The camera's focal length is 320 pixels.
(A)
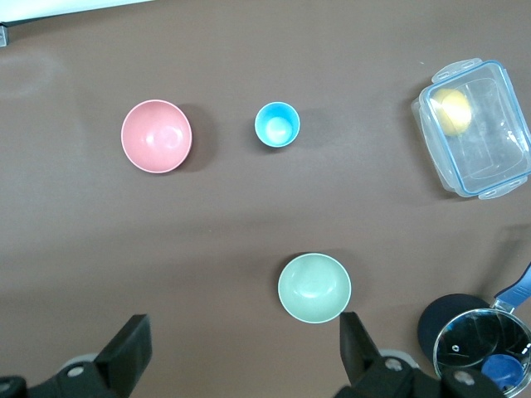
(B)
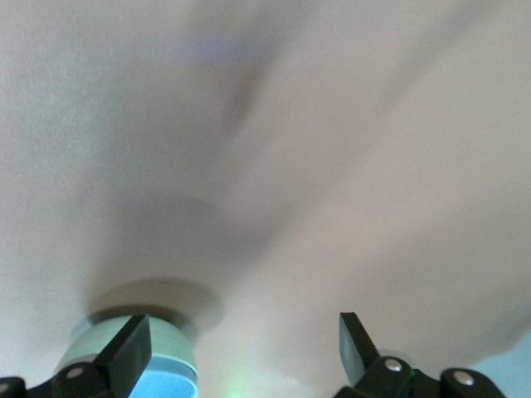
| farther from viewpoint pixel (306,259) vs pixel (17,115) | Pixel (306,259) |
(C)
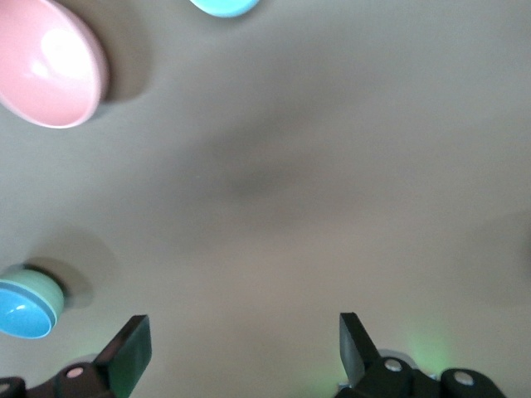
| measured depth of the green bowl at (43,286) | 56 centimeters |
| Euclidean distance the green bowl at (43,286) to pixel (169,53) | 47 centimeters |
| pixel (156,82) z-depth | 37 centimeters |
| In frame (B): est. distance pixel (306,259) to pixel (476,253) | 19 centimeters |
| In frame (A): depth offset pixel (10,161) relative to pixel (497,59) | 9 centimeters |
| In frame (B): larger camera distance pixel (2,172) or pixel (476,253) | Pixel (476,253) |
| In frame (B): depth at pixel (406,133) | 22 centimeters |
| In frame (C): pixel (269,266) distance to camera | 50 centimeters |
